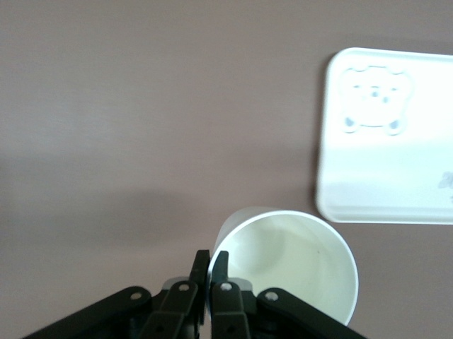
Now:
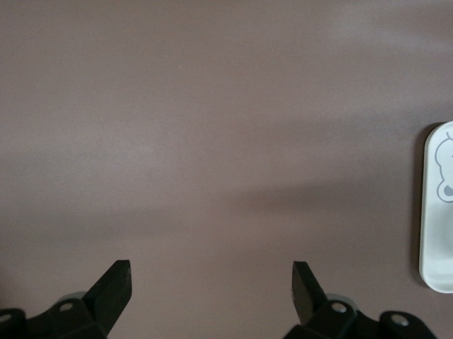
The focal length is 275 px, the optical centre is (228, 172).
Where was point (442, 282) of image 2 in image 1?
[338, 213]
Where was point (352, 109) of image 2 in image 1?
[259, 27]
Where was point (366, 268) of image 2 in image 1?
[266, 197]
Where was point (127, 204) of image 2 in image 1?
[7, 106]
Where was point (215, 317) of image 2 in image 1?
[104, 242]
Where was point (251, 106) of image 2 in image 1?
[154, 10]
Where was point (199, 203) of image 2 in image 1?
[91, 111]
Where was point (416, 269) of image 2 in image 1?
[315, 200]
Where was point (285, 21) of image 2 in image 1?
out of view
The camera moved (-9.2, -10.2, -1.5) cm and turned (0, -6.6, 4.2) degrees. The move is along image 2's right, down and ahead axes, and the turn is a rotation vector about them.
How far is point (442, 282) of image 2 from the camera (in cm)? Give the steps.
In image 1: (338, 213)
Lens distortion: small
Without the rotation = (338, 213) rotated by (0, 6.6, -4.2) degrees = (380, 205)
Parallax in y = 205 - 282 = -77 px
Pixels from centre = 205 - 172 = 33 px
Depth = (focal length · move down - pixels from centre · move ahead) / parallax = (275 · (-10.2) - 33 · (-1.5)) / (-77) = (-2805 - (-49.5)) / (-77) = -2755.5 / (-77) = 35.8 cm
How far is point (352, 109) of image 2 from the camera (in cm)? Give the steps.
In image 1: (259, 27)
Lens distortion: small
Without the rotation = (259, 27) rotated by (0, 6.6, -4.2) degrees = (281, 21)
Parallax in y = 21 - 109 = -88 px
Pixels from centre = 21 - 172 = -151 px
Depth = (focal length · move down - pixels from centre · move ahead) / parallax = (275 · (-10.2) - (-151) · (-1.5)) / (-88) = (-2805 - 226.5) / (-88) = -3031.5 / (-88) = 34.4 cm
